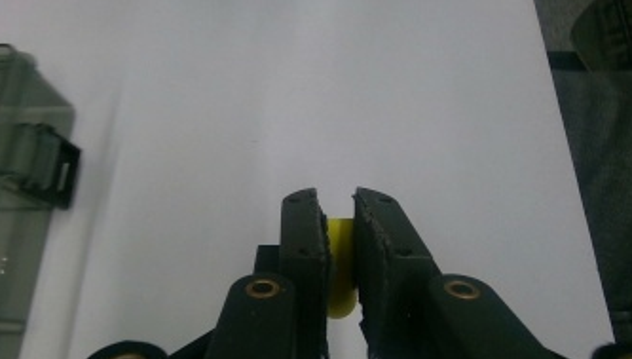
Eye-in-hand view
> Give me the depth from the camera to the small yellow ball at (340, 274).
That's 91 millimeters.
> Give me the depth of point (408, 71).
That's 188 millimeters.
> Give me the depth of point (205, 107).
That's 186 millimeters.
